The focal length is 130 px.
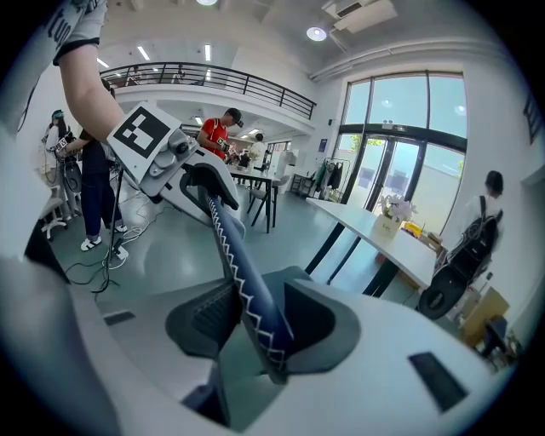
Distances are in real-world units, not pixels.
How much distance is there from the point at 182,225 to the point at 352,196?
412.6 cm

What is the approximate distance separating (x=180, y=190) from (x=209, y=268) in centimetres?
110.5

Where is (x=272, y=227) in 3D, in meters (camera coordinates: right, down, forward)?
(0.092, 0.178, 1.996)

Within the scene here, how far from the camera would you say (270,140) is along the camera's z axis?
5.336m

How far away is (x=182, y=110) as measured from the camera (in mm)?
3389

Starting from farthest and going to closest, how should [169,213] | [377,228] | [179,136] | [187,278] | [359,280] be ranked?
1. [169,213]
2. [359,280]
3. [187,278]
4. [377,228]
5. [179,136]

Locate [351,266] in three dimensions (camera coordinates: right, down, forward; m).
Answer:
(1.133, 0.680, 1.475)

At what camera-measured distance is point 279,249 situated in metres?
1.539

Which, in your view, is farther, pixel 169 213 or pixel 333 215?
pixel 169 213

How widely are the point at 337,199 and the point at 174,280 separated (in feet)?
14.144

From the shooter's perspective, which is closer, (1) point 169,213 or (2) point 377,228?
(2) point 377,228

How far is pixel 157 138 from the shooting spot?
11.2 centimetres

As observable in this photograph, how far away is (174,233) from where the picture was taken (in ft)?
4.306

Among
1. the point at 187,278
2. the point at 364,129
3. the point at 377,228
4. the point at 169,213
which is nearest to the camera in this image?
the point at 377,228

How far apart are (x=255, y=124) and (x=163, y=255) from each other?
17.948ft

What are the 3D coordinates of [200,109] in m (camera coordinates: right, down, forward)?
(-2.375, -3.836, 3.476)

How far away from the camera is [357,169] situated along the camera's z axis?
312.1 centimetres

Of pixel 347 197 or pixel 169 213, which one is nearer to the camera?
pixel 169 213

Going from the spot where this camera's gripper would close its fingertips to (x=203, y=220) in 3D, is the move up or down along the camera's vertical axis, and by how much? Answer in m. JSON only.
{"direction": "up", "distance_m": 0.047}

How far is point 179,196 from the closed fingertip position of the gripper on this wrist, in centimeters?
14.2

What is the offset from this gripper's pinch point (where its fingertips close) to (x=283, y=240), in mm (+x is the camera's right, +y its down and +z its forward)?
(227, 277, 1617)

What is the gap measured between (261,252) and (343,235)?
5.817 ft

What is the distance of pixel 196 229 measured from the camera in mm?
1500

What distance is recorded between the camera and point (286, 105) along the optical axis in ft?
11.927

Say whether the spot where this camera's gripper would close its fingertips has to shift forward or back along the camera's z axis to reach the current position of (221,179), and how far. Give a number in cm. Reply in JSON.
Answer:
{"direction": "forward", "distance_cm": 7.7}

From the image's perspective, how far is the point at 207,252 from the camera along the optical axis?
3.984ft

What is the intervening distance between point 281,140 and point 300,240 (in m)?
5.073
